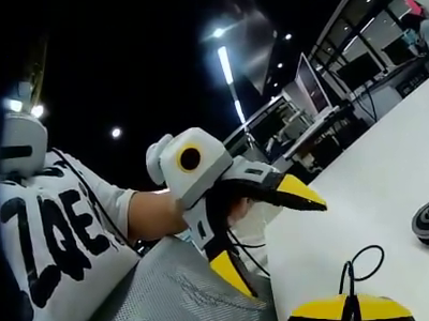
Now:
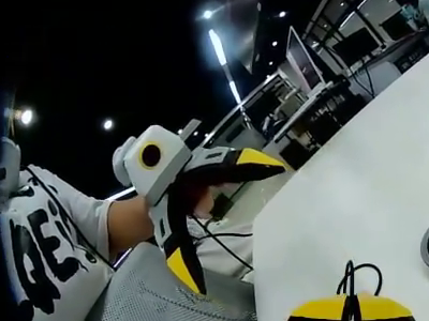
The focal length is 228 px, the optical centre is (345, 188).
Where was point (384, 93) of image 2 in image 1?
[386, 116]
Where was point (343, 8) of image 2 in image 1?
[347, 32]
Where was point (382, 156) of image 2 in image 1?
[382, 169]
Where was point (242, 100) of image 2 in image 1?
[247, 120]
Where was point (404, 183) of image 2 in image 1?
[400, 187]
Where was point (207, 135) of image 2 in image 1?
hidden
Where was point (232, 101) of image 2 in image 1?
[236, 120]
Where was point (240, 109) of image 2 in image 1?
[244, 129]
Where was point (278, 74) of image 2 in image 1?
[282, 96]
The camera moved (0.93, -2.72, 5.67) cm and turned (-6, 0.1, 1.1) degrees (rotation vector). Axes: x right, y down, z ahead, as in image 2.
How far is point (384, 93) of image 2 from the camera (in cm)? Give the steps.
In image 1: (386, 116)
Lens distortion: too large to triangulate
Depth ~ 60.8 cm
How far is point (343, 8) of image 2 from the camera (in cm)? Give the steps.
In image 1: (347, 32)
Lens distortion: too large to triangulate
Depth ~ 316.0 cm
